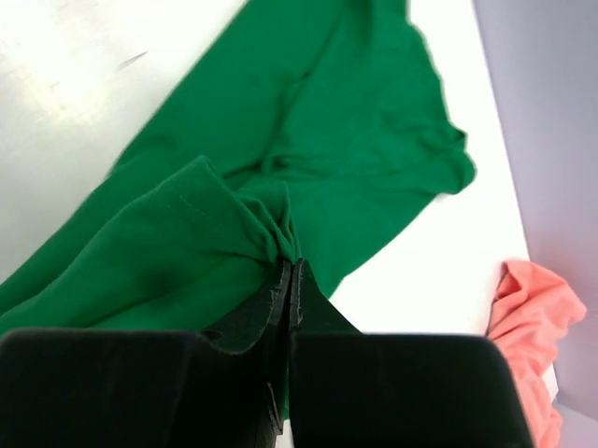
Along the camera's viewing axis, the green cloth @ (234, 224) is 15.2 centimeters out.
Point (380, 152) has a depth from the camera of 30.0 centimeters.
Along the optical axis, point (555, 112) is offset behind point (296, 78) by 11.5 centimeters.
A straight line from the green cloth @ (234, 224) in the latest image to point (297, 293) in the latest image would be 5.9 centimeters long.
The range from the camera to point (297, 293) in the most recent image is 10.3 centimeters.
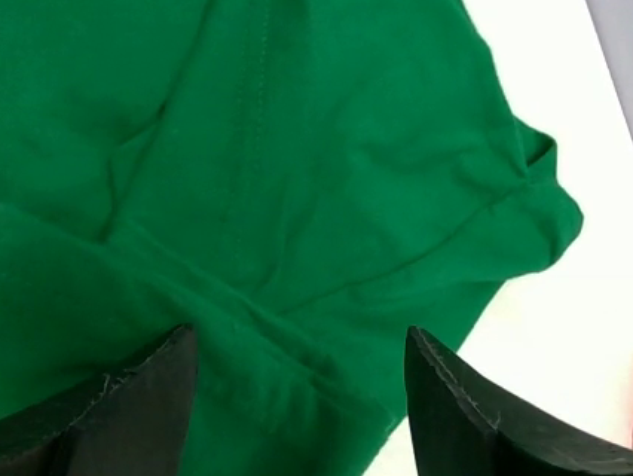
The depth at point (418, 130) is 22.6 centimeters.
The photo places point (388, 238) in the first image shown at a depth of 31.9 centimeters.
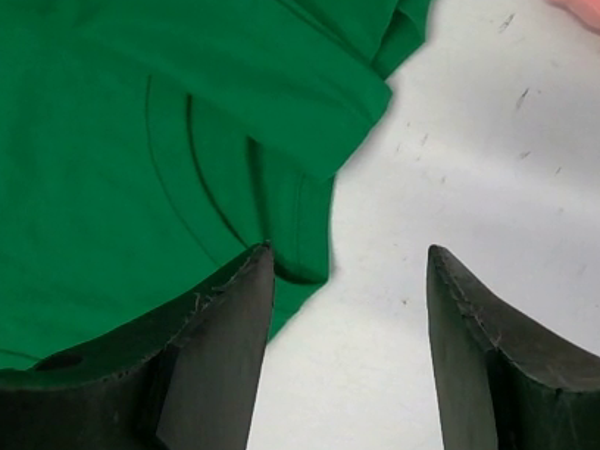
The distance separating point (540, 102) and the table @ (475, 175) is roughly 4.8 centimeters.
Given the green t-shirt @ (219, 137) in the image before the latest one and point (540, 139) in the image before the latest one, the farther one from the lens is point (540, 139) in the image before the latest one.
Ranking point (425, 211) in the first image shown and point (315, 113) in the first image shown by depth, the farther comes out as point (425, 211) in the first image shown.
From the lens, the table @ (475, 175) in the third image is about 28.3 centimeters away.
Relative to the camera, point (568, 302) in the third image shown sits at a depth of 30.6 centimeters.
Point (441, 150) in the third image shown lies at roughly 28.0 centimeters from the camera.
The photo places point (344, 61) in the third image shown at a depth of 26.0 centimeters.
